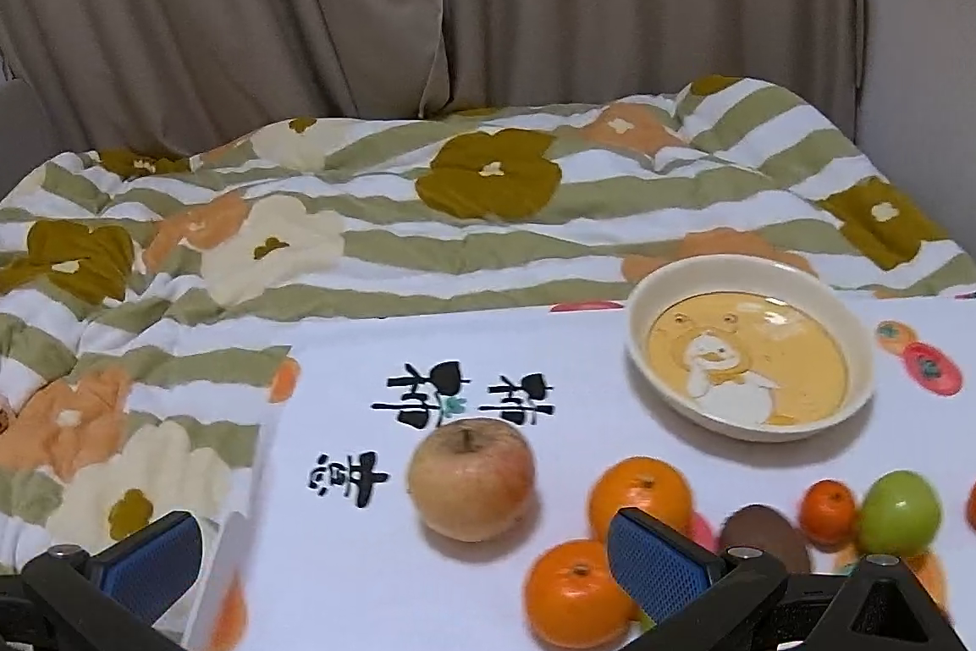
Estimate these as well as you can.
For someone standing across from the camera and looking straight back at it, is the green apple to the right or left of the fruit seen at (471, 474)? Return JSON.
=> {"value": "left"}
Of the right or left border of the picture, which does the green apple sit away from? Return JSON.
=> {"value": "left"}
